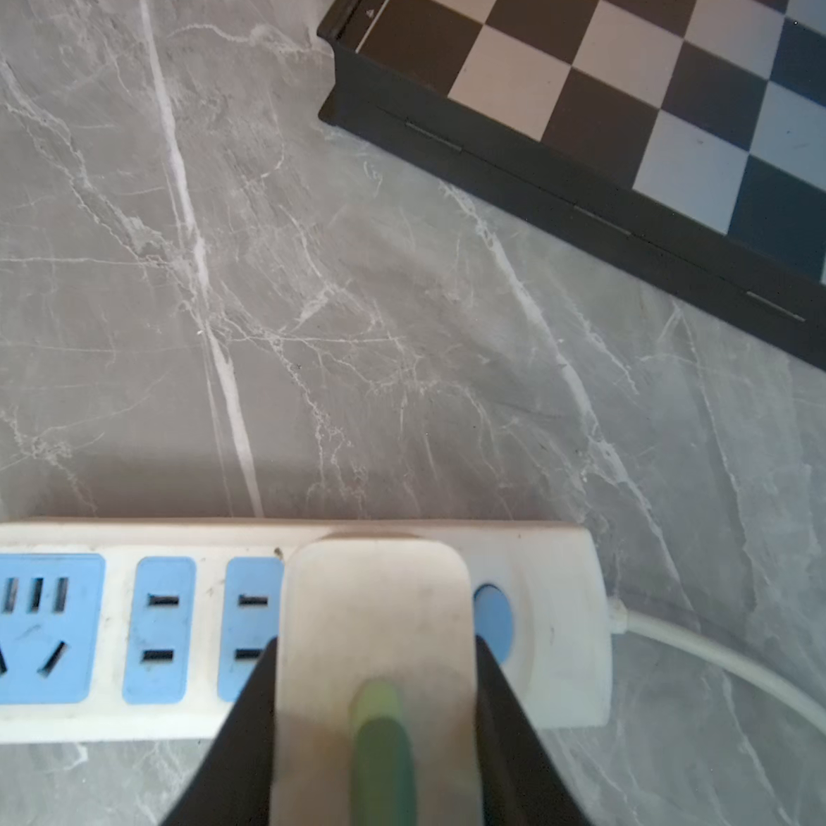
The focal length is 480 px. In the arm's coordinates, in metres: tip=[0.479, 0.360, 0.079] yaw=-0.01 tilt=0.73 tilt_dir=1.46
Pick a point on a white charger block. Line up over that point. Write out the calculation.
White charger block: pixel (375, 595)
Where the gripper would land: (380, 664)
Error right in the image ≈ -0.003 m
Error up in the image ≈ 0.015 m
Image right, in the arm's axes = (cos(yaw), sin(yaw)) = (cos(-0.01), sin(-0.01)) = (1.000, -0.010)
Image up, in the arm's axes = (-sin(yaw), cos(yaw)) = (0.010, 1.000)
Move = error right × image right + error up × image up = -0.003 × (1.000, -0.010) + 0.015 × (0.010, 1.000) = (-0.003, 0.015) m
Target = tip + move = (0.479, 0.360) + (-0.003, 0.015) = (0.476, 0.375) m
Distance to move = √((-0.003)² + 0.015²) = 0.015 m
Lined up to begin with (within 0.02 m)? 0.015 < 0.02, so yes
